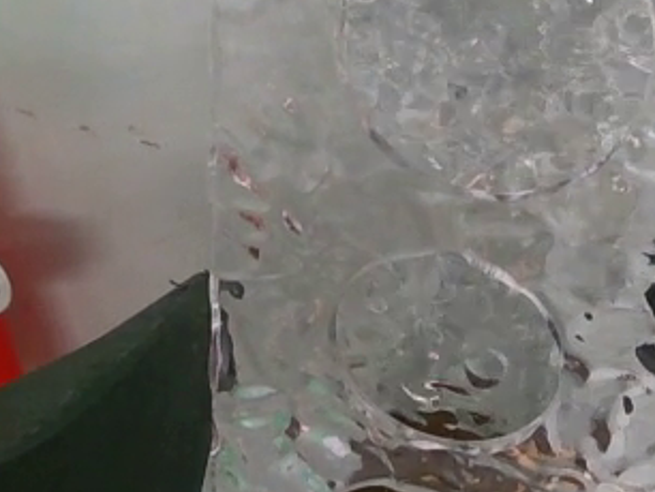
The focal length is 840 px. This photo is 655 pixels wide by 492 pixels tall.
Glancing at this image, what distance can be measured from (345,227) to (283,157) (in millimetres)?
12

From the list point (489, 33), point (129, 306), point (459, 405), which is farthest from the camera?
point (129, 306)

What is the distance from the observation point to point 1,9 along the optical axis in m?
0.197

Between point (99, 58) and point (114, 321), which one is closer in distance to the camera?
point (99, 58)

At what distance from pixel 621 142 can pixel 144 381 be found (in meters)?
0.067

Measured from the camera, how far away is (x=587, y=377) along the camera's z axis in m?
0.108

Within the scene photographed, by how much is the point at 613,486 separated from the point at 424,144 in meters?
0.055

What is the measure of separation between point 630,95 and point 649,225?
0.017 meters

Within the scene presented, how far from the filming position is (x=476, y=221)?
102 mm

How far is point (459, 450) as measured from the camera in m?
0.118

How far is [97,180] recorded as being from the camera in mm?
212

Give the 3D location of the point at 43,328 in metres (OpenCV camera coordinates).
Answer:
(-0.074, 0.021, 0.238)

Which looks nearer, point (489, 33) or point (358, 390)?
point (489, 33)

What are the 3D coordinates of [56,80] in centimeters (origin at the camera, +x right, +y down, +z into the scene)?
(-6.2, -3.9, 20.2)

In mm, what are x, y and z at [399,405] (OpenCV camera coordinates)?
(10, 22, 118)

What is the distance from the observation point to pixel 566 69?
3.58 inches

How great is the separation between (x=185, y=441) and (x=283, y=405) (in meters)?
0.016

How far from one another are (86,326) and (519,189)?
0.162 m

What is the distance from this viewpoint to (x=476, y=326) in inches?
4.29

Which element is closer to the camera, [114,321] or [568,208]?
[568,208]

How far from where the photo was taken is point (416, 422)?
0.388 feet

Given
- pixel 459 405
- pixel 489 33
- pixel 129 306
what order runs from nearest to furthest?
pixel 489 33, pixel 459 405, pixel 129 306

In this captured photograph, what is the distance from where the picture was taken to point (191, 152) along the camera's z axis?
201 millimetres
